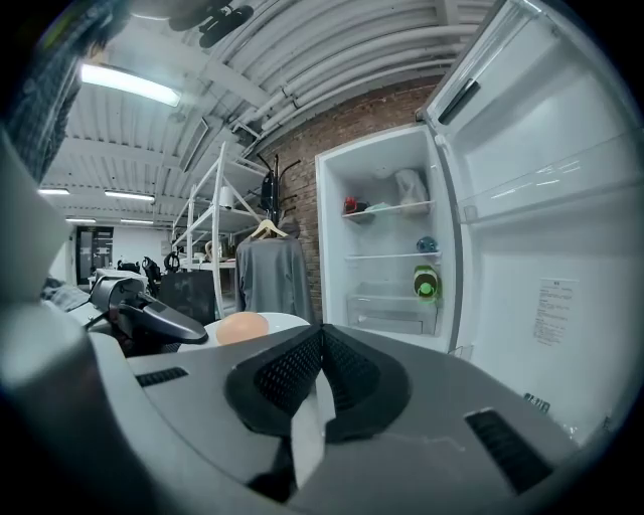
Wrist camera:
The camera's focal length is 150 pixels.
the spot at (250, 218) z-depth (cm) = 136.0
the egg located at (242, 328) camera distance (cm) = 13.1
the spot at (354, 155)–the spot at (269, 133) distance (cm) = 174.0
Distance (the spot at (359, 160), the egg located at (242, 328)) (cm) = 68.4
depth at the spot at (410, 317) (cm) = 50.8
range the spot at (410, 317) to the spot at (274, 287) (cm) = 67.3
distance the spot at (250, 218) to the spot at (246, 286) (cm) = 77.1
